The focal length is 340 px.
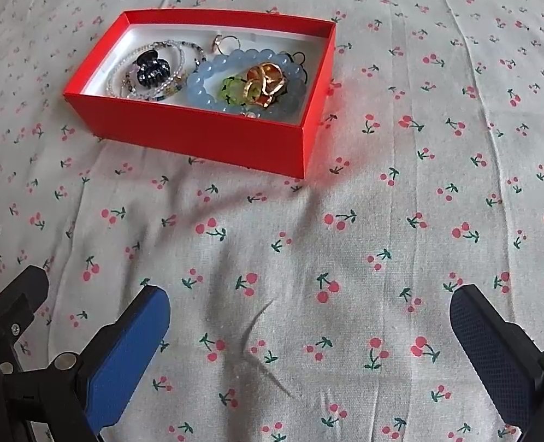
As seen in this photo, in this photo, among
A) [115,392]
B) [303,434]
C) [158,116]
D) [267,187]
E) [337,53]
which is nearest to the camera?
[115,392]

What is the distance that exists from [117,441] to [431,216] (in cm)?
24.4

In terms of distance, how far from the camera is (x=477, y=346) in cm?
7.8

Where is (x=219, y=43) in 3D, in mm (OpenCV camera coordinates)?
(-42, -129, 221)

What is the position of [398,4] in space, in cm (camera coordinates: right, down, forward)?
(12.1, -21.4, 26.4)

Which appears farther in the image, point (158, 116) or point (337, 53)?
point (337, 53)

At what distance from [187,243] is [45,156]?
16.4cm

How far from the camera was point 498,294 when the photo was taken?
0.555ft

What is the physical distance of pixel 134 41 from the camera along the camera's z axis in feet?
0.76

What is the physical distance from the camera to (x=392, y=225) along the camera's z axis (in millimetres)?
192

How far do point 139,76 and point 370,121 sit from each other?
0.550ft

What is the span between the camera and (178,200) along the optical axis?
0.22 meters

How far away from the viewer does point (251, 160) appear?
8.30 inches

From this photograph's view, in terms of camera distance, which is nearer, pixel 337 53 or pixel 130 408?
pixel 130 408

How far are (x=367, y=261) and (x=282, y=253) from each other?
0.166 feet

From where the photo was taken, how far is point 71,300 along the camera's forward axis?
0.20 meters

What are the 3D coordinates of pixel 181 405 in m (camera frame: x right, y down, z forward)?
(-0.054, 0.106, 0.167)

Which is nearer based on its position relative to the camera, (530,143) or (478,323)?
(478,323)

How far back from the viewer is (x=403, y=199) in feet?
0.65

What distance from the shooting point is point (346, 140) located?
219mm

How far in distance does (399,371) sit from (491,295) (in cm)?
7.5

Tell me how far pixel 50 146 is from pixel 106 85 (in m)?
0.08

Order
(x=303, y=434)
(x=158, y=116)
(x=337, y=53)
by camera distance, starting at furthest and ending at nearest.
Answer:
1. (x=337, y=53)
2. (x=158, y=116)
3. (x=303, y=434)
